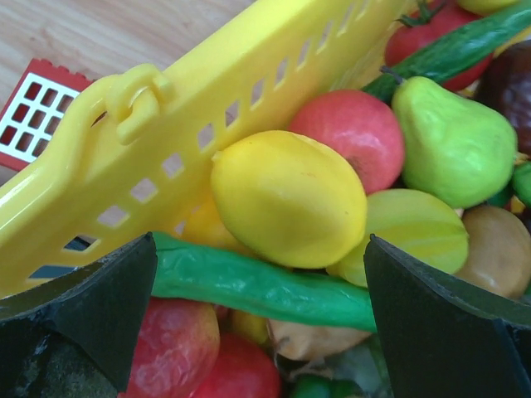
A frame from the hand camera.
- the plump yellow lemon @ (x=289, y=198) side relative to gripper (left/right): Right
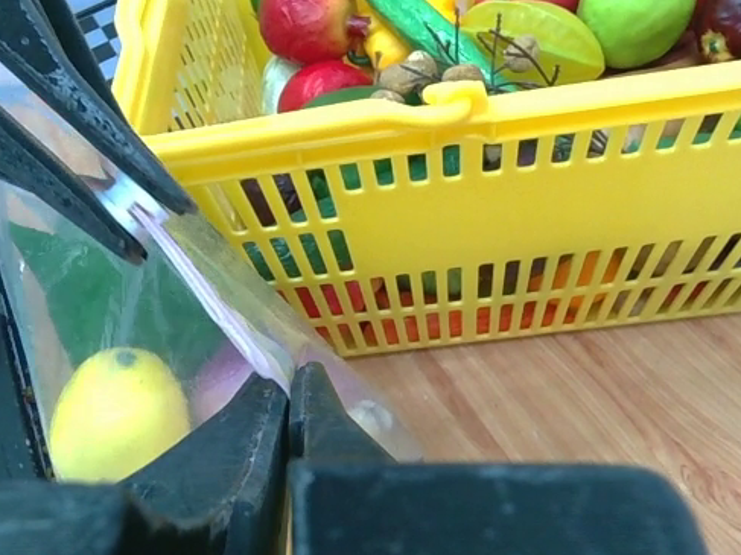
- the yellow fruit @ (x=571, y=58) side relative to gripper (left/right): Right
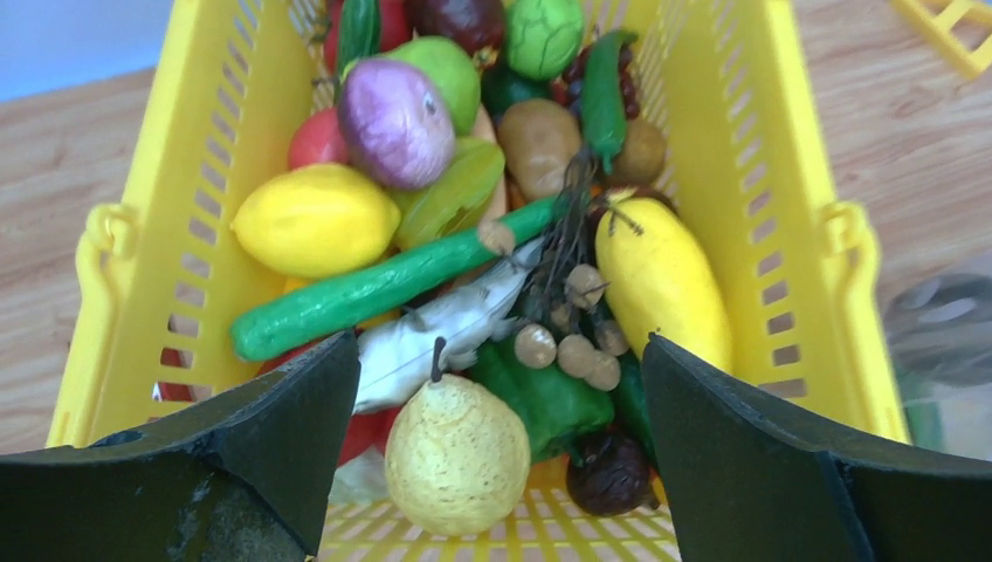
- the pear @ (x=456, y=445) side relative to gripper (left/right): Left
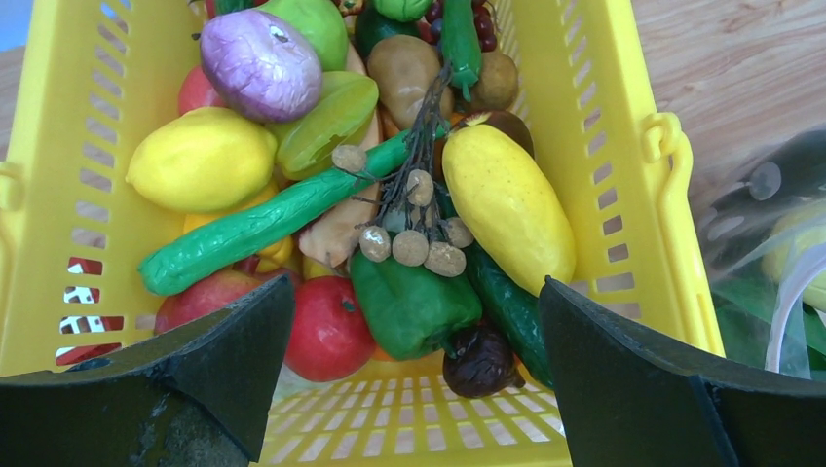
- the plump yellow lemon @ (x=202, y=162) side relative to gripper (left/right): Left
